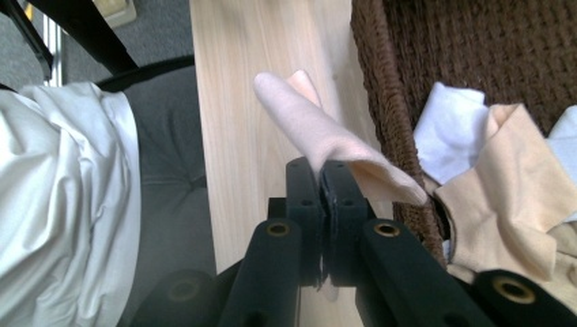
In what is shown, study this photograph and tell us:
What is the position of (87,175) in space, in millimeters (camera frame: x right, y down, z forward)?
(-223, 13, 327)

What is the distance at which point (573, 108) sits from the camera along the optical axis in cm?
24.8

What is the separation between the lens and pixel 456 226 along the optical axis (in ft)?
0.769

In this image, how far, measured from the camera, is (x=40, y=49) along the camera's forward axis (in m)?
1.226

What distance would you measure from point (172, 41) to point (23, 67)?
0.706 metres

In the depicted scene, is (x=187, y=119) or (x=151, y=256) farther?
(x=187, y=119)

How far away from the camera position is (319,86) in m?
0.307

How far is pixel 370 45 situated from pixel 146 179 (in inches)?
12.45

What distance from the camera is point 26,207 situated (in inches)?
10.99

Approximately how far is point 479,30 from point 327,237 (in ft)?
1.008

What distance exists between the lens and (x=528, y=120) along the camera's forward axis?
0.231 meters

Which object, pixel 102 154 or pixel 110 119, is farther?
pixel 110 119

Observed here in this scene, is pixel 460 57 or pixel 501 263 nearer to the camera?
pixel 501 263

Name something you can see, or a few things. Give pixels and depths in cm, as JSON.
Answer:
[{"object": "white cloth", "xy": [447, 134], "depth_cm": 25.0}, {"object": "tan cloth", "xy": [508, 184], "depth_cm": 21.8}]

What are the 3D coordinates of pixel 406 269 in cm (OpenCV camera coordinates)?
(2.3, 2.1, 5.8)

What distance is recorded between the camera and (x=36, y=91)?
373mm

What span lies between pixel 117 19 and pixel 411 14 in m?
1.303

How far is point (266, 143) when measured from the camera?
0.998 feet
